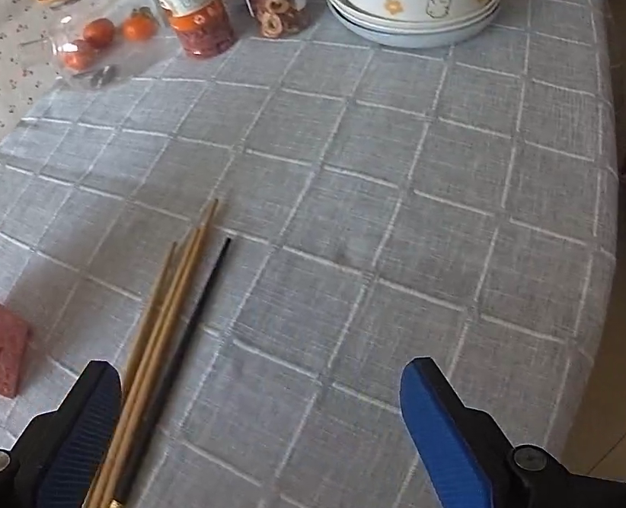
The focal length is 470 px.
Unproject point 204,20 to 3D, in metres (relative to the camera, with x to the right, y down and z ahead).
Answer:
(-0.100, -0.226, 0.404)

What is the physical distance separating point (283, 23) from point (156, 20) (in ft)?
0.532

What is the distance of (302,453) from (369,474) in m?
0.041

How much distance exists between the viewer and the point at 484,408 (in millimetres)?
247

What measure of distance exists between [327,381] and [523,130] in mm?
238

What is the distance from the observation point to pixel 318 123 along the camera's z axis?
0.370m

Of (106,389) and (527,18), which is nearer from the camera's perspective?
(106,389)

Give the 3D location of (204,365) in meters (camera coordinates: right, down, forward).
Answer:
(-0.069, 0.072, 0.290)

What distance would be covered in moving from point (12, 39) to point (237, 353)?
2.049 feet

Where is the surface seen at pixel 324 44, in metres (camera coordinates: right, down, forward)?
(0.015, -0.201, 0.419)

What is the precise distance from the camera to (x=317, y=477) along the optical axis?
247 mm

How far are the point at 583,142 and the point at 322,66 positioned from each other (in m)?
0.236

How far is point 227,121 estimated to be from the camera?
0.390 metres

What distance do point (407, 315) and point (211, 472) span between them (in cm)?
15.3

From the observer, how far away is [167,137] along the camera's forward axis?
1.296 feet

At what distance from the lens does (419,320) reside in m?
0.282

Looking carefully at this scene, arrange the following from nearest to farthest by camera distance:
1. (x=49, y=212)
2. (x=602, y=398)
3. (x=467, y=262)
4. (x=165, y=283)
(x=467, y=262), (x=165, y=283), (x=49, y=212), (x=602, y=398)

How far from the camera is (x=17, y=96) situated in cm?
60.3

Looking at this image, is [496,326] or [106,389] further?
[496,326]

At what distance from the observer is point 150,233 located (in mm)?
350

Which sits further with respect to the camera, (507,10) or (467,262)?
(507,10)

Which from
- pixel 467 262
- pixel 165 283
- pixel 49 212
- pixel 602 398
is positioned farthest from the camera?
pixel 602 398

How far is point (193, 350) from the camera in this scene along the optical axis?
11.69 inches
